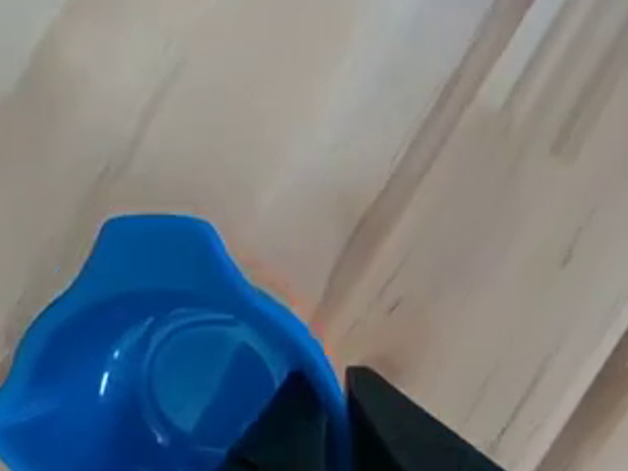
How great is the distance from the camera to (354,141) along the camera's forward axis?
0.230 metres

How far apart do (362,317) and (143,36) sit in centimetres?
12.0

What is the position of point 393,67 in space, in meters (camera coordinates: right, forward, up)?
(0.026, 0.231, 0.056)

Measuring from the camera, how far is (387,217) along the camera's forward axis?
0.231m

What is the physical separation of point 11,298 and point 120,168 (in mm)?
58

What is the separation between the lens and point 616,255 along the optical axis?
9.30 inches

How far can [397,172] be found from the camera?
0.231 m

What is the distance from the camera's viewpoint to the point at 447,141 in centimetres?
23.2

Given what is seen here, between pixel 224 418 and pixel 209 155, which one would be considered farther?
pixel 209 155

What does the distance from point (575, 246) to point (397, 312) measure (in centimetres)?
6.5

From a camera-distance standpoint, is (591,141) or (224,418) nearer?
(224,418)

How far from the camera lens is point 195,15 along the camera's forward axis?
22.6 cm

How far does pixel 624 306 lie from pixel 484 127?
7.9 cm

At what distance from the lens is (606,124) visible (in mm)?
236

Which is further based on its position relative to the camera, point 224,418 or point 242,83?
point 242,83

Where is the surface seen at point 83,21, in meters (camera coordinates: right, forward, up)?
(-0.077, 0.224, 0.071)

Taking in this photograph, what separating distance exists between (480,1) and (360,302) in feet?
0.358

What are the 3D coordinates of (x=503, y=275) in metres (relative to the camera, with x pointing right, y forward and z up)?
(0.064, 0.233, -0.014)

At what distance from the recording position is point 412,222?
0.231m

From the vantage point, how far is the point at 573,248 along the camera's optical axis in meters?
0.235
